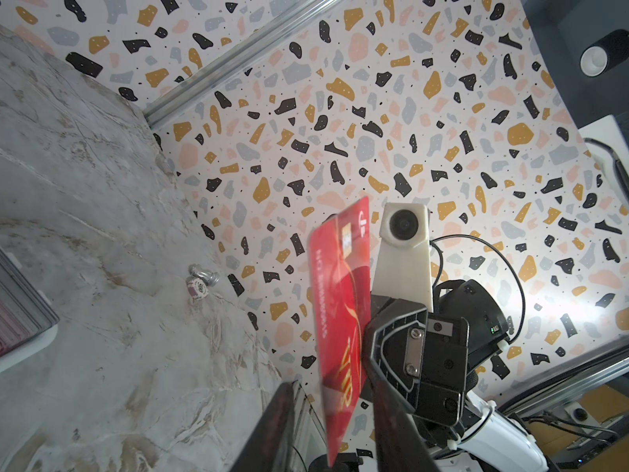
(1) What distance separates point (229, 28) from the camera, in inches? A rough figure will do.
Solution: 25 inches
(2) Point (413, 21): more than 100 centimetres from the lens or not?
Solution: No
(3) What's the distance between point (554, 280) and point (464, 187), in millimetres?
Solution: 320 millimetres
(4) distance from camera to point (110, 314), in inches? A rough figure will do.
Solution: 13 inches
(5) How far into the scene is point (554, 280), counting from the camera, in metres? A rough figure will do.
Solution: 0.63 metres
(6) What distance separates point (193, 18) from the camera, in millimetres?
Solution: 568 millimetres
